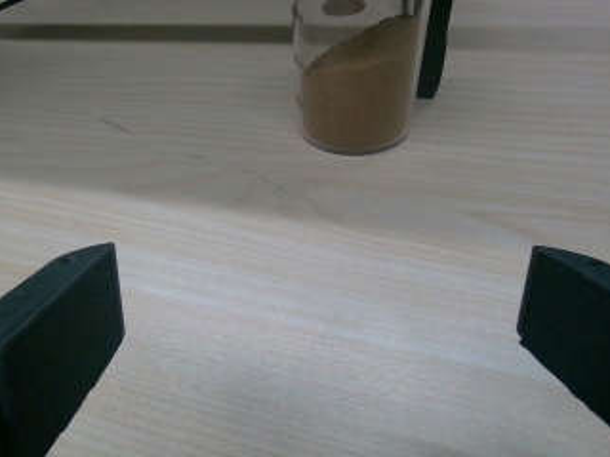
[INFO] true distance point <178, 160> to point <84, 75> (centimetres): 18
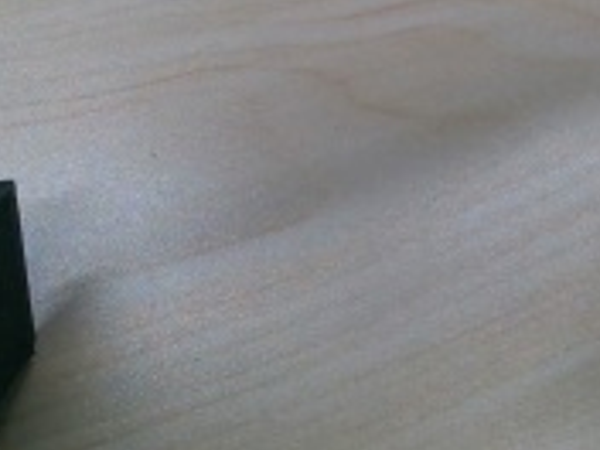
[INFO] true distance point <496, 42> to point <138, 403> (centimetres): 10
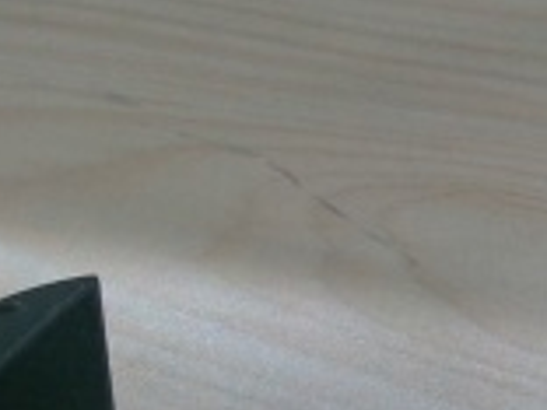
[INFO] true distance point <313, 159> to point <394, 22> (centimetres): 7
